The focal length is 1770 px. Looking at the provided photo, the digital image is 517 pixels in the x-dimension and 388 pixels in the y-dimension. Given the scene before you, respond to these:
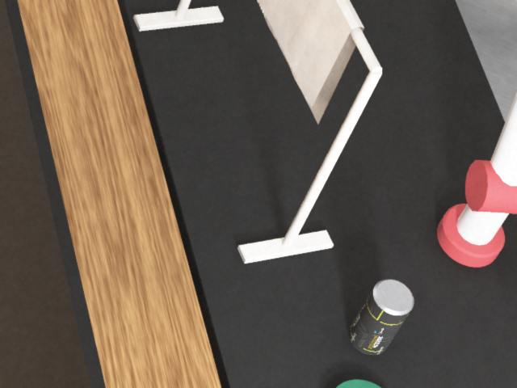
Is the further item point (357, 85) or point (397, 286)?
point (357, 85)

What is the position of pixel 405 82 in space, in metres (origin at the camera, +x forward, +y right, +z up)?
(3.146, 0.260, 0.197)

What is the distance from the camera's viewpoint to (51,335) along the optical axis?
252.6 cm

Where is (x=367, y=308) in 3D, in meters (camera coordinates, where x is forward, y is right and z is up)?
(2.698, 0.167, -0.174)

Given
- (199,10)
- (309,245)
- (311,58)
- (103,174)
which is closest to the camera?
(311,58)

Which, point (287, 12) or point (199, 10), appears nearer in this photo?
point (287, 12)

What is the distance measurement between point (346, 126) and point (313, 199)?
177 millimetres

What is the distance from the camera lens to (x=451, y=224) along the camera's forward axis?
9.601ft

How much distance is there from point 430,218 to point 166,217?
1.136m

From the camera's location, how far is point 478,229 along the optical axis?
2886 mm

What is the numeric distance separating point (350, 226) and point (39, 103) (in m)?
0.588

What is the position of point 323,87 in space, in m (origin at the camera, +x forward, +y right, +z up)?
(2.677, 0.098, 0.161)

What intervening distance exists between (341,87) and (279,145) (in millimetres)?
194

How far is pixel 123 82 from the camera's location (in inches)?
165.27

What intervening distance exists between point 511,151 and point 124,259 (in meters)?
1.327

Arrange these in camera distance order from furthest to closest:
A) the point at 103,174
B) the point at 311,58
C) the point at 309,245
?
1. the point at 103,174
2. the point at 309,245
3. the point at 311,58

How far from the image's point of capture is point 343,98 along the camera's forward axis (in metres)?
3.079

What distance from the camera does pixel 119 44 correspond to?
4.267m

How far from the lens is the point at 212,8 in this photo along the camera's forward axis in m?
3.102

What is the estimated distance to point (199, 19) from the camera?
307.6cm

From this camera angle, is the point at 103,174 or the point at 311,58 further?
the point at 103,174

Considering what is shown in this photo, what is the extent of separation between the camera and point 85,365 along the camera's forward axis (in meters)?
2.370

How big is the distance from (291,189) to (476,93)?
1.515 ft
